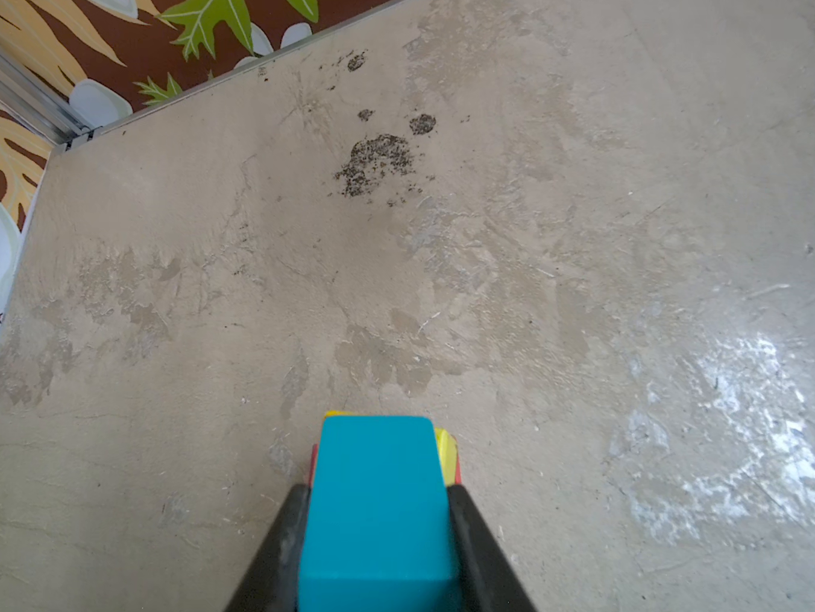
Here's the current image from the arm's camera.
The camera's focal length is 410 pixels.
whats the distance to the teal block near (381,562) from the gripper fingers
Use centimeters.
around 2.1 centimeters
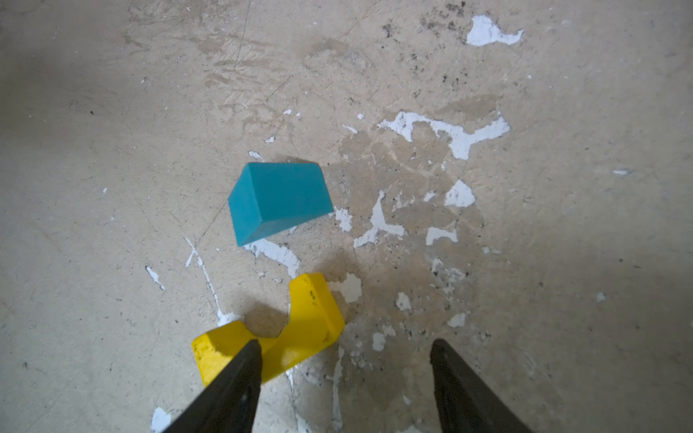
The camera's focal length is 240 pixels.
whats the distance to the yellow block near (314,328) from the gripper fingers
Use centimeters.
around 1.5 centimeters
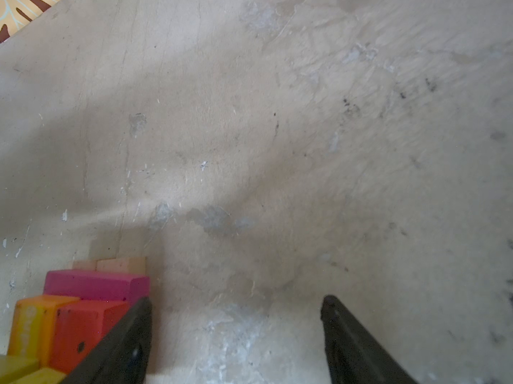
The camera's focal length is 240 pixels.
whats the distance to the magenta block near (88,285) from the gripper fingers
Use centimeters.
around 7.9 centimeters
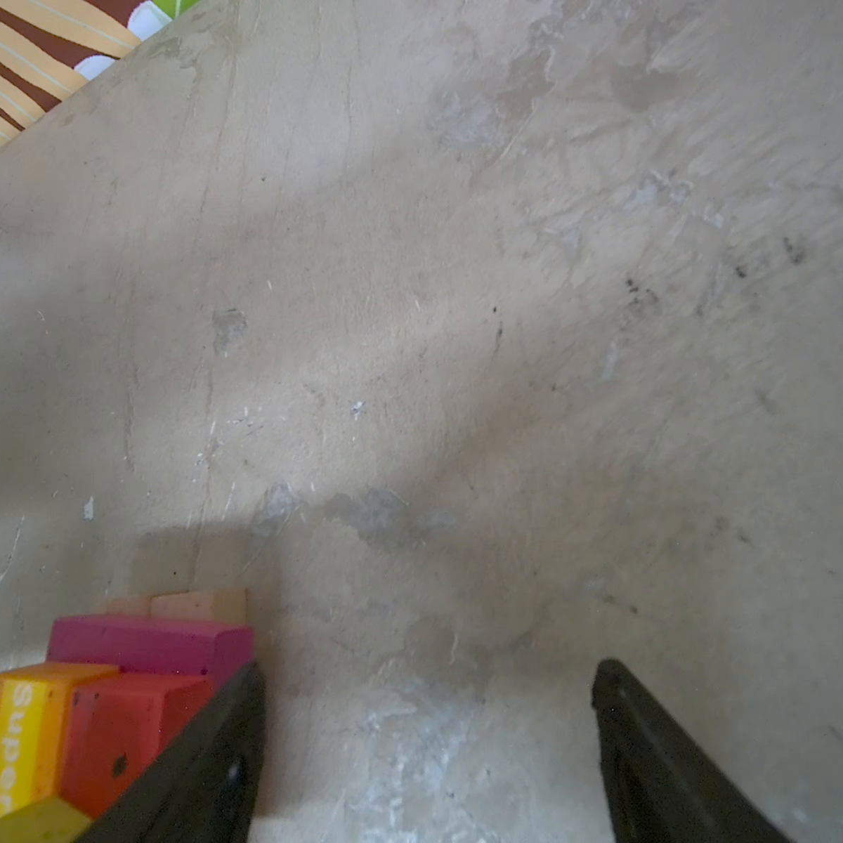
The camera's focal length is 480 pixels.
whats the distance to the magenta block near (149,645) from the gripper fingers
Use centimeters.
around 7.5 centimeters
